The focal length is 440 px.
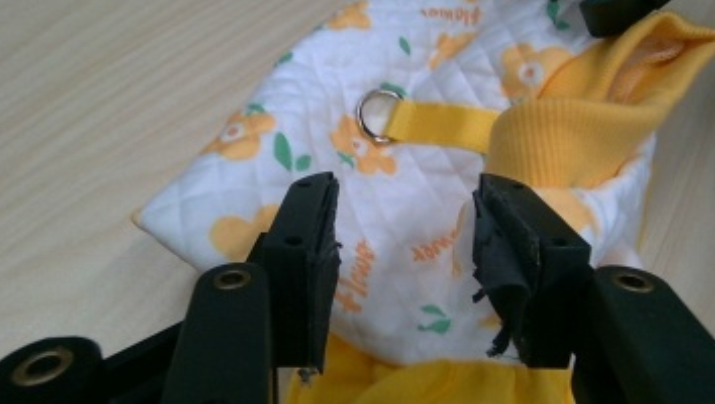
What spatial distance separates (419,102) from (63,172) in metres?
0.142

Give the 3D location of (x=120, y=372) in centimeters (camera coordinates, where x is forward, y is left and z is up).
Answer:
(6.3, 3.3, -2.4)

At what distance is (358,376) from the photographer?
13.4 centimetres

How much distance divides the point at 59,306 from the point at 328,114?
11.1cm

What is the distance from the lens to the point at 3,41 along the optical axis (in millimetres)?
201

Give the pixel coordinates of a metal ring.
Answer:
[380, 116]

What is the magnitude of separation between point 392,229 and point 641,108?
8.0 cm

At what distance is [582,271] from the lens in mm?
70

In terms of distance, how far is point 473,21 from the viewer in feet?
0.658

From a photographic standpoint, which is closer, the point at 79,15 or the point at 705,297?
the point at 705,297

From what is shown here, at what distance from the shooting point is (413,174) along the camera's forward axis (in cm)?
16.2

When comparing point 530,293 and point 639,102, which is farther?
point 639,102

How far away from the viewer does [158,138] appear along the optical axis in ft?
0.602

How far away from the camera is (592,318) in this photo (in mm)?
67

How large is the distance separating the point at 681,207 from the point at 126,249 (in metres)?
0.234

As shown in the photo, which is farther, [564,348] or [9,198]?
[9,198]

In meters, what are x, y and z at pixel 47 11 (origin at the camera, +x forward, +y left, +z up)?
(0.215, 0.152, 0.094)

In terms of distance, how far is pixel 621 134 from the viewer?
116 millimetres
